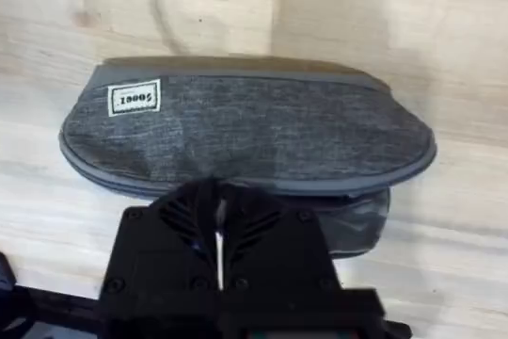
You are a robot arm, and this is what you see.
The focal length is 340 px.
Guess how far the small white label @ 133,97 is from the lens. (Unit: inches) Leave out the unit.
8.8

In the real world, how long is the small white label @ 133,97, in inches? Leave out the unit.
1.4

